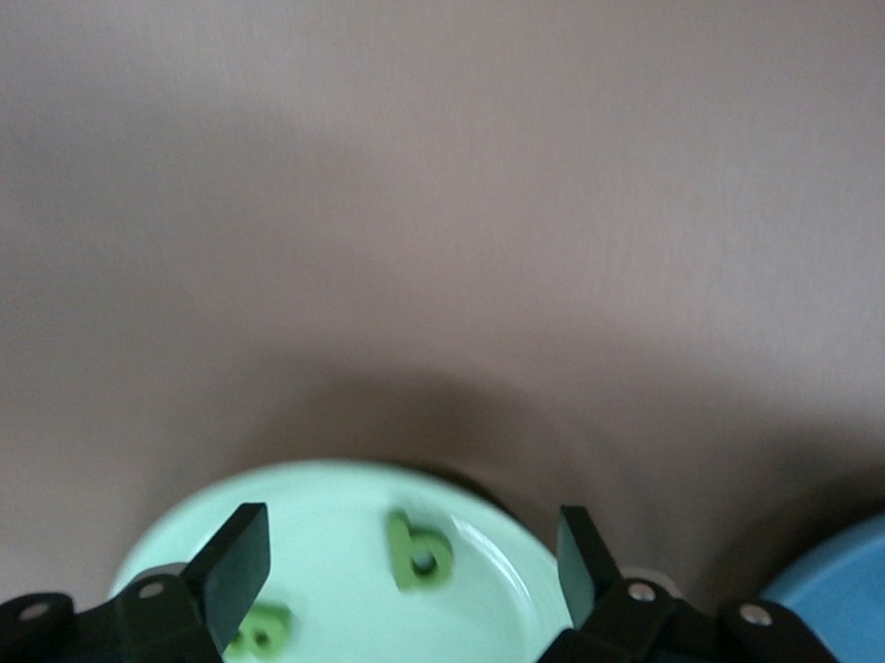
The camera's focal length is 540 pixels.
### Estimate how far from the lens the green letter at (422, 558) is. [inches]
8.4

